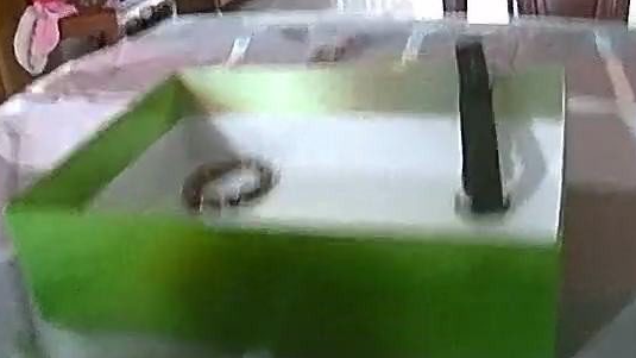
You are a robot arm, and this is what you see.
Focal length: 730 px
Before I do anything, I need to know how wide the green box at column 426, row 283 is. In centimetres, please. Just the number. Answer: 30.3
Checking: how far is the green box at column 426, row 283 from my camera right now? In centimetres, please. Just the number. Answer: 29.9
